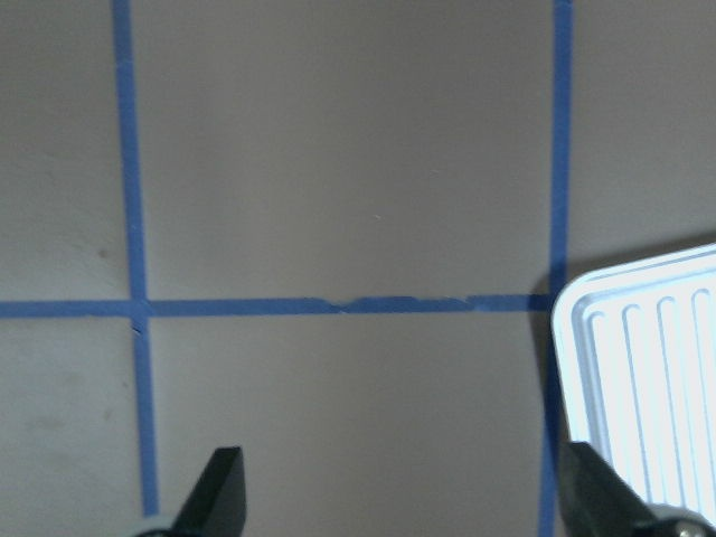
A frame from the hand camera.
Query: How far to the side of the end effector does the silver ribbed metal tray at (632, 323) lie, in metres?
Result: 0.15 right
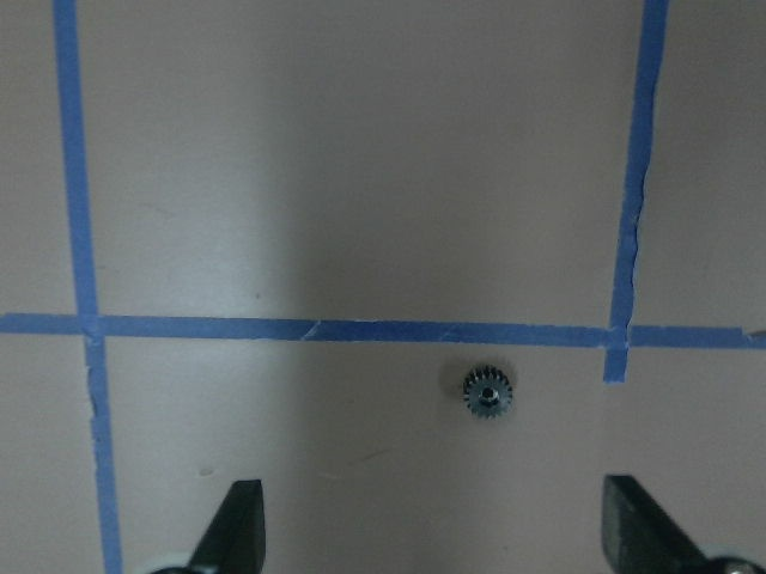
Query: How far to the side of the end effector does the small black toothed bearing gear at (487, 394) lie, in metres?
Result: 0.03 right
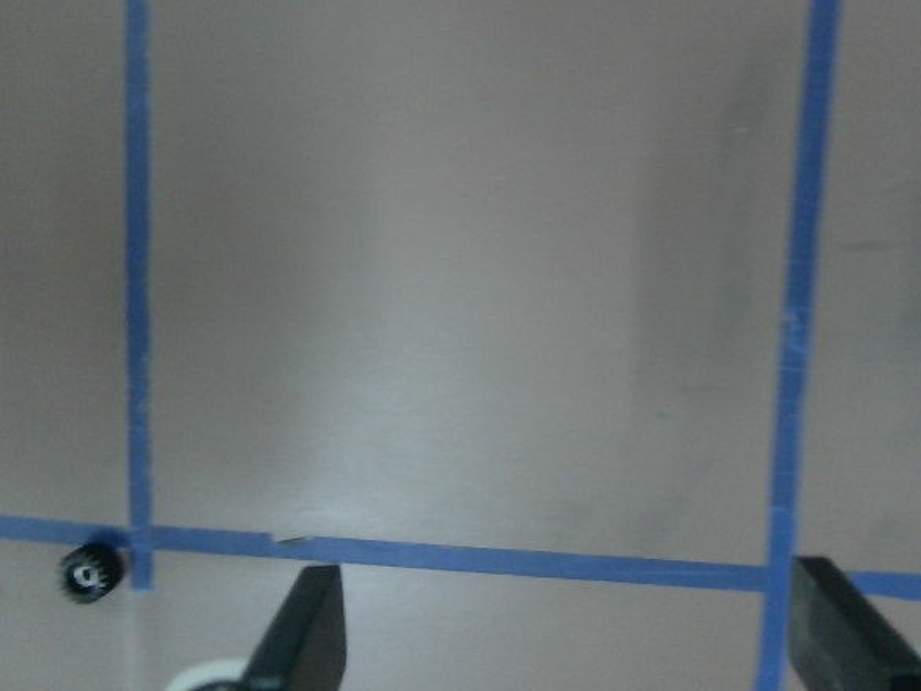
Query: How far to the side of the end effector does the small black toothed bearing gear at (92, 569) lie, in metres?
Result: 0.18 left
